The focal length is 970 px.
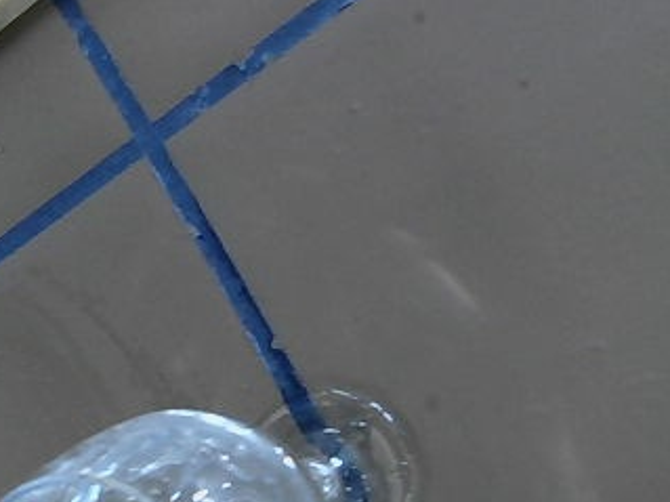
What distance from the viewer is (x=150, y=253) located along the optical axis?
0.41 metres

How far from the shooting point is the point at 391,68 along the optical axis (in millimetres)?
386

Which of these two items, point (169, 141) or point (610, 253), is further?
point (169, 141)

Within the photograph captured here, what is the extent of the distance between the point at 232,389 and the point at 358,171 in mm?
102

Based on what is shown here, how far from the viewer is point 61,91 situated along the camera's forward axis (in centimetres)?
42.2

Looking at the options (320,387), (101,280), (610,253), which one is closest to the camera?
(610,253)

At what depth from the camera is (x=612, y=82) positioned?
366 mm

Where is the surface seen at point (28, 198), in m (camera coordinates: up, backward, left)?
(0.024, -0.424, 0.137)

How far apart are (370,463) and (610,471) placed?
0.282 feet

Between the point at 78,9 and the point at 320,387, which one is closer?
the point at 320,387

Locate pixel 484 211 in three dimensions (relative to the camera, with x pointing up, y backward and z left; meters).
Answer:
(0.015, -0.374, -0.055)

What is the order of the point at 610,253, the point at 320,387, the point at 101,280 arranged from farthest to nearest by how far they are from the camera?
the point at 101,280, the point at 320,387, the point at 610,253

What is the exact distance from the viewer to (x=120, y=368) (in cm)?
40.9

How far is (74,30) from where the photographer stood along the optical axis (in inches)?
16.64

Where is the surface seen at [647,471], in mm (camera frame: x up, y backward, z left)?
(-78, -355, -109)

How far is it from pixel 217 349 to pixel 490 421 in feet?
0.37

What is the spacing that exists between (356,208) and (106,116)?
11.9 cm

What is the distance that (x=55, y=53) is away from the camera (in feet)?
1.39

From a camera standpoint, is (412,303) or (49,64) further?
(49,64)

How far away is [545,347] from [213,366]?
5.15 inches

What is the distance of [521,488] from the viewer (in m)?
0.36

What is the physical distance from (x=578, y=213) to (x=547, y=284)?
2.8 cm

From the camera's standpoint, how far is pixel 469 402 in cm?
37.2
